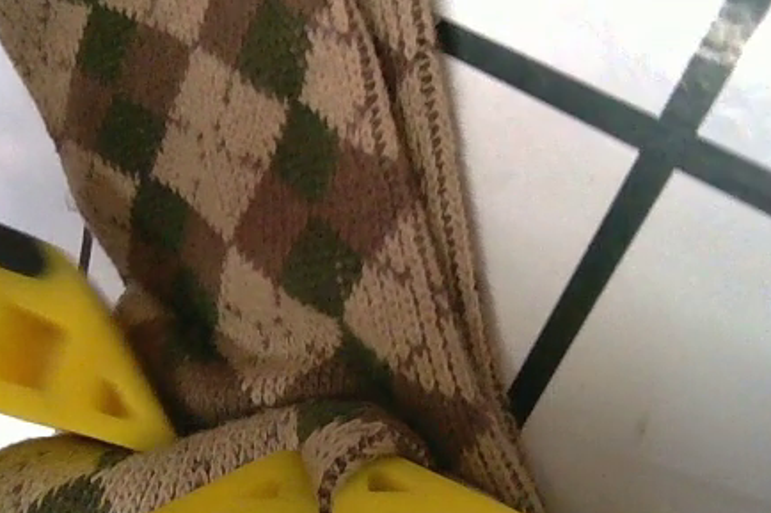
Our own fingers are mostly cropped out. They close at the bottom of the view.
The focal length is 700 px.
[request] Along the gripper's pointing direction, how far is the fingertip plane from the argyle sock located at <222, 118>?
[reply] around 35 millimeters
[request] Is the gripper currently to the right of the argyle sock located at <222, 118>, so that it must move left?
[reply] yep
